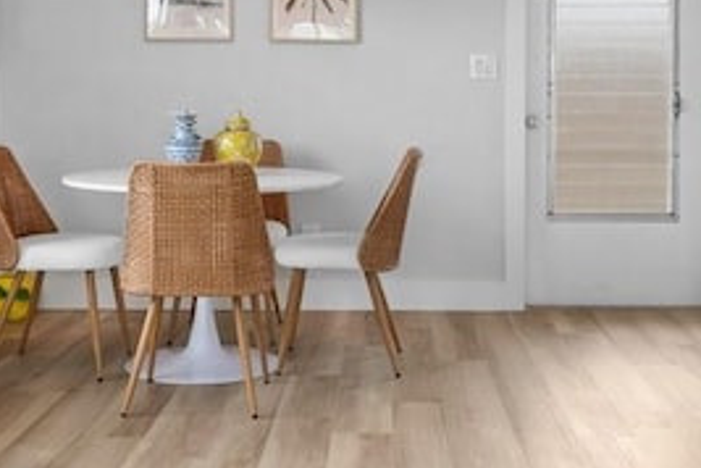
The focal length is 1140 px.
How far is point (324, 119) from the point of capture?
5.38 meters

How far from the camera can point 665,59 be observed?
5.42m

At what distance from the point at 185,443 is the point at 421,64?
257cm

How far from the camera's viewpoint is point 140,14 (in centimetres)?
535

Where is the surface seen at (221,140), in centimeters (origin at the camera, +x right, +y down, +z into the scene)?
(-49, -35, 429)

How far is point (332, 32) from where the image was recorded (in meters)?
5.32

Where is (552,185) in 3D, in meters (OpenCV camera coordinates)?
(0.98, -0.24, 5.51)

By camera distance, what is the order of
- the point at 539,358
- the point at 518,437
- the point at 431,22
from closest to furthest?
the point at 518,437, the point at 539,358, the point at 431,22

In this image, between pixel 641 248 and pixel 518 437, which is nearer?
pixel 518 437

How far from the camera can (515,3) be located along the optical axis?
5288 millimetres

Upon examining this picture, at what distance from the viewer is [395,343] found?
4310 mm

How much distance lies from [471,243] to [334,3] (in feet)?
4.30

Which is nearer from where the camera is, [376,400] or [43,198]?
[376,400]

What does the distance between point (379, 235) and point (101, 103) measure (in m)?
1.96

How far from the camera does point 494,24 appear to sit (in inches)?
209

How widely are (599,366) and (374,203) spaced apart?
58.2 inches

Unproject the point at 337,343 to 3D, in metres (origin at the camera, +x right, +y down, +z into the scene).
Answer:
(-0.05, 0.44, 4.75)

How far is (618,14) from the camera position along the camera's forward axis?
5.41 m

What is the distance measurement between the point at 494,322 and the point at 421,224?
1.95 ft

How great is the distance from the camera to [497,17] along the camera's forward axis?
5.31 metres

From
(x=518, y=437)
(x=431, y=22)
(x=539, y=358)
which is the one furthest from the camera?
(x=431, y=22)

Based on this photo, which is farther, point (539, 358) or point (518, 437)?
point (539, 358)

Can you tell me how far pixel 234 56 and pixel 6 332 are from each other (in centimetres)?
161
